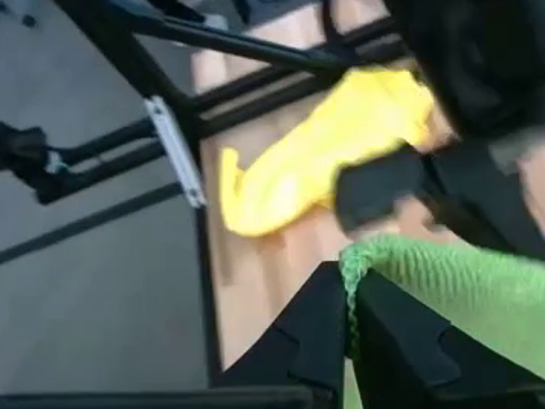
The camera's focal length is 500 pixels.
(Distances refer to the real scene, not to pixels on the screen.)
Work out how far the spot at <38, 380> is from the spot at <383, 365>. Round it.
~187 centimetres
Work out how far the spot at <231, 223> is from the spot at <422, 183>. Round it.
~41 centimetres
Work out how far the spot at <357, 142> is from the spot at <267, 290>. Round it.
~21 centimetres
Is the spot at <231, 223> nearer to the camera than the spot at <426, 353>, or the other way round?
the spot at <426, 353>
